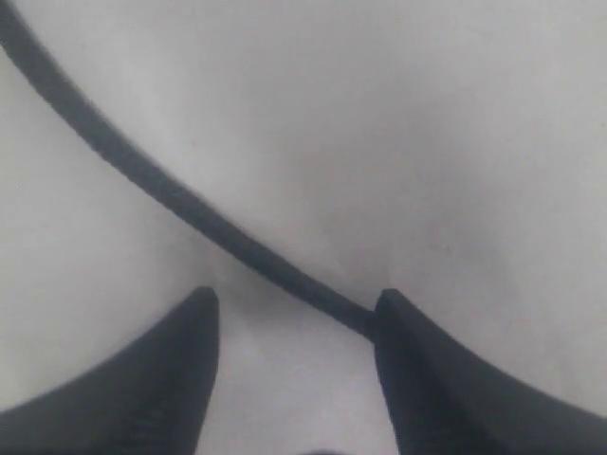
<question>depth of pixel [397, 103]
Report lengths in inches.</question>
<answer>About 5 inches</answer>
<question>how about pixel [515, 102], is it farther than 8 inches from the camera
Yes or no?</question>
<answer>No</answer>
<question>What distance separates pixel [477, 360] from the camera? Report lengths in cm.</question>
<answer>About 8 centimetres</answer>
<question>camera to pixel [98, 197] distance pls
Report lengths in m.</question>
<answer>About 0.12 metres</answer>
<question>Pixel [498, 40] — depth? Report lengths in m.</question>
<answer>About 0.12 metres</answer>
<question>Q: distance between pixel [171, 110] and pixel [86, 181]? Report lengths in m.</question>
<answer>About 0.03 metres</answer>
